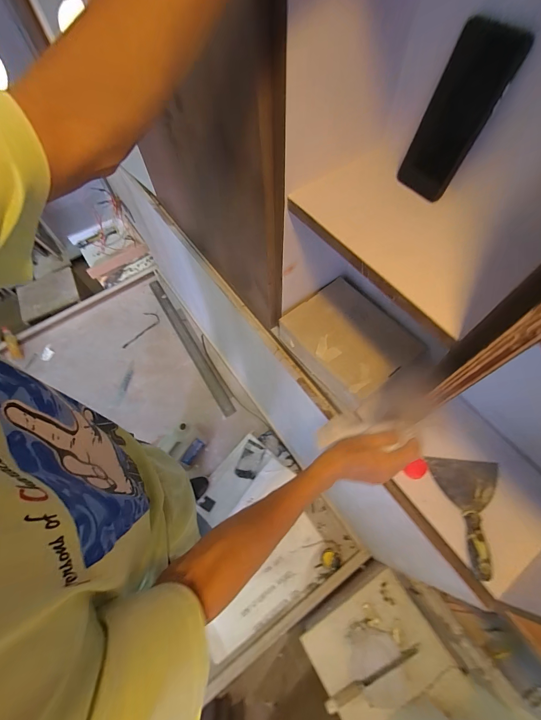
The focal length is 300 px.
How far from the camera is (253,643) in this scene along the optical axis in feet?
3.302

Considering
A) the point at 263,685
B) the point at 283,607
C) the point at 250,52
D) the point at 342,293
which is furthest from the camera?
the point at 263,685

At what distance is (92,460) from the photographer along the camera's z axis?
0.991 feet

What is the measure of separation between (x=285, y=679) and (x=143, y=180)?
206.5 cm

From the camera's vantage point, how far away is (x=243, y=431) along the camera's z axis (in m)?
1.369

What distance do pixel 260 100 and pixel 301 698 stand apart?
5.991 ft

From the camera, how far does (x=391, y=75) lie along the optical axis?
1.553 ft

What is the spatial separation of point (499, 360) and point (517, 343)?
25 mm

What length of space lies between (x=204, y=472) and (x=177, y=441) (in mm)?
238

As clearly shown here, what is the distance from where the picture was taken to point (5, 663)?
0.422ft

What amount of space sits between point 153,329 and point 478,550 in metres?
1.606

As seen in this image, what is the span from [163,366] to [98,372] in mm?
331

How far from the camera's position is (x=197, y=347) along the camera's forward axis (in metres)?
1.592

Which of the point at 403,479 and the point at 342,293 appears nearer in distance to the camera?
the point at 403,479

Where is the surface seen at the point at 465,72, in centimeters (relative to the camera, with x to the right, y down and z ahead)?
(22.5, -33.3, 36.9)

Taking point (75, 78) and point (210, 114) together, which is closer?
point (75, 78)

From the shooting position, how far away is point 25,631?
0.139 meters

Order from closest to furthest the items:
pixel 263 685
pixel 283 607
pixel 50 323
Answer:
pixel 283 607 → pixel 263 685 → pixel 50 323

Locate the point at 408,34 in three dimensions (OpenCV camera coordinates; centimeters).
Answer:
(18.2, -43.2, 42.3)

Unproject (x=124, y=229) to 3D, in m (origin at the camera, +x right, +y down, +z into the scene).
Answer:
(-0.865, -0.765, 1.784)

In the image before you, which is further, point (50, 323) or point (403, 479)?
point (50, 323)

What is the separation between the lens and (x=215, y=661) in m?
0.982

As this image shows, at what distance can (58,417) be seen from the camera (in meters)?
0.278
